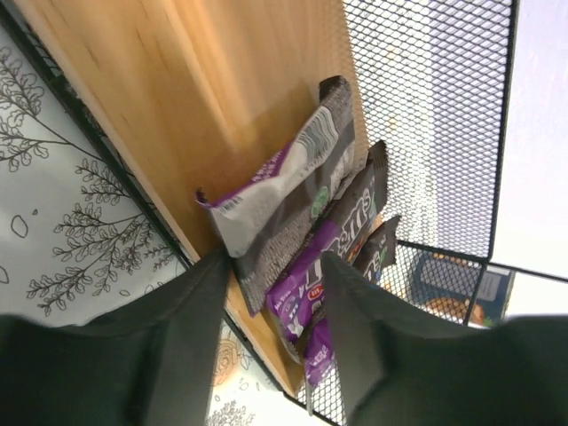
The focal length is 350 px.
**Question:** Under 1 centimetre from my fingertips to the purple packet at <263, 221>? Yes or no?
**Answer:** No.

